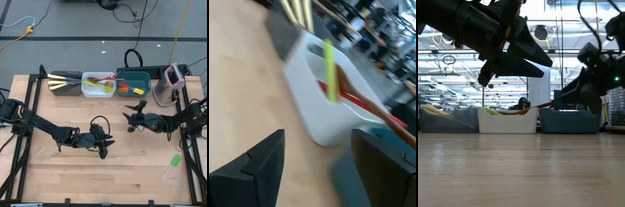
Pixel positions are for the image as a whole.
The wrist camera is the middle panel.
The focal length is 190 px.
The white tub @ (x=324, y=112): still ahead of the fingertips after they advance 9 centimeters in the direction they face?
yes
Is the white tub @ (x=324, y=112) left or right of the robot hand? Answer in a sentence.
I'd say right.
